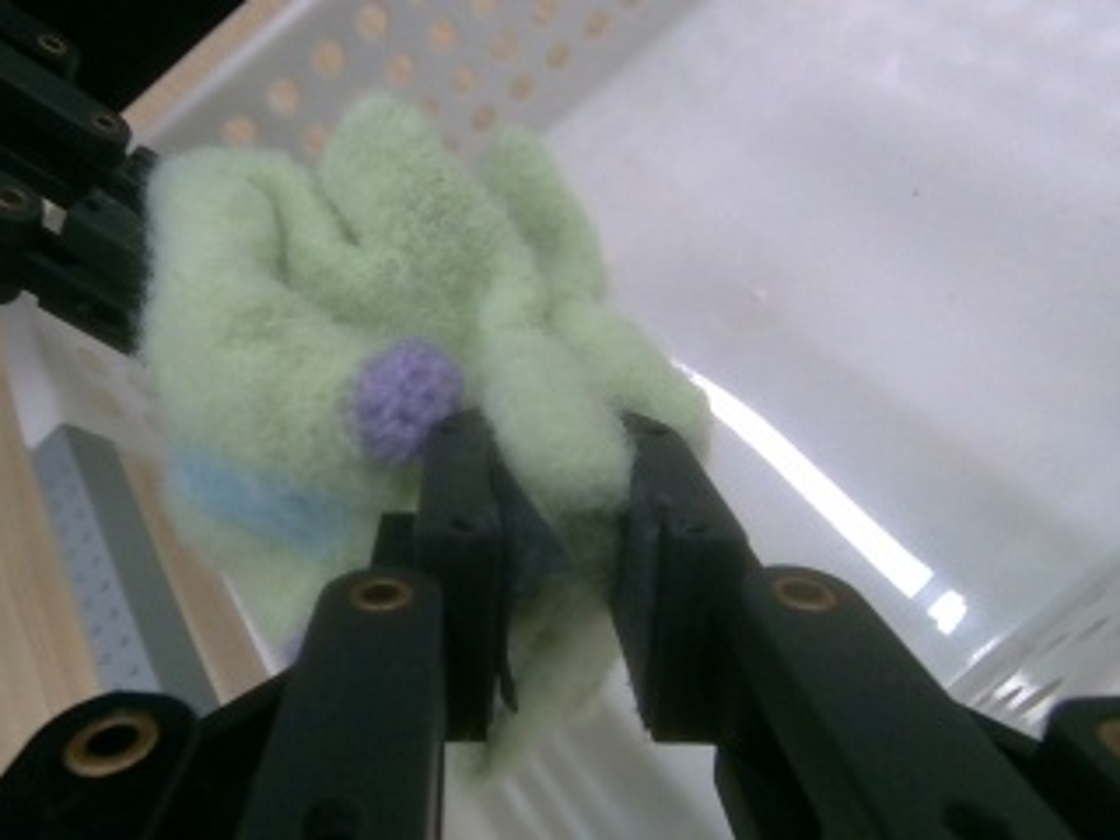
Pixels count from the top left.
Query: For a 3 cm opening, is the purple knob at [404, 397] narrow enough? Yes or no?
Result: Yes
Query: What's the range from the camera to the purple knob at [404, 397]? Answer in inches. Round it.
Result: The camera is 4 in from the purple knob at [404, 397].
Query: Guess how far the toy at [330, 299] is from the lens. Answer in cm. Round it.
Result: The toy at [330, 299] sits about 11 cm away.
